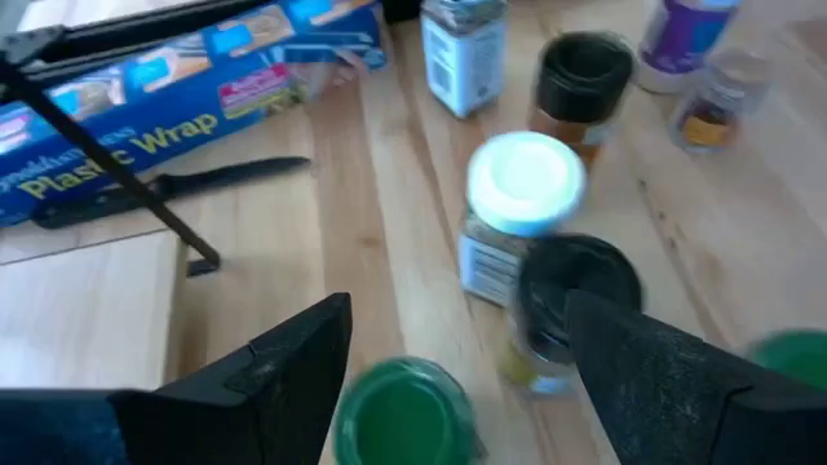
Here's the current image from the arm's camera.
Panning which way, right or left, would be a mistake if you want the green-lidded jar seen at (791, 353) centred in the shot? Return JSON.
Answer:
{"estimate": "left"}
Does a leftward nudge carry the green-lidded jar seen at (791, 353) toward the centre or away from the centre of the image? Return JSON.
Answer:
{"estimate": "toward the centre"}
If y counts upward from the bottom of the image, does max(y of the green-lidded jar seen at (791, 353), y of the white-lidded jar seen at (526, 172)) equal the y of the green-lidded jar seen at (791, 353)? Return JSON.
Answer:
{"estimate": "no"}
